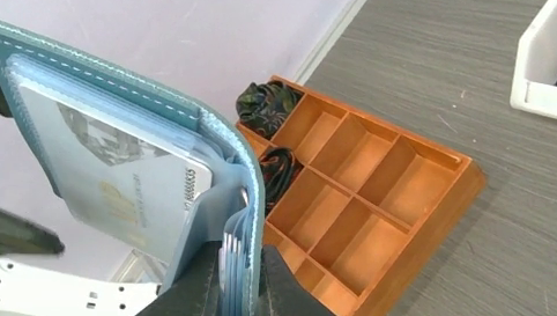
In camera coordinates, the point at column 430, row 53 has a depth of 64.6 centimetres.
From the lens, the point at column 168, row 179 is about 12.6 centimetres away.
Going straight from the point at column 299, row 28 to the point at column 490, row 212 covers 46.4 centimetres.
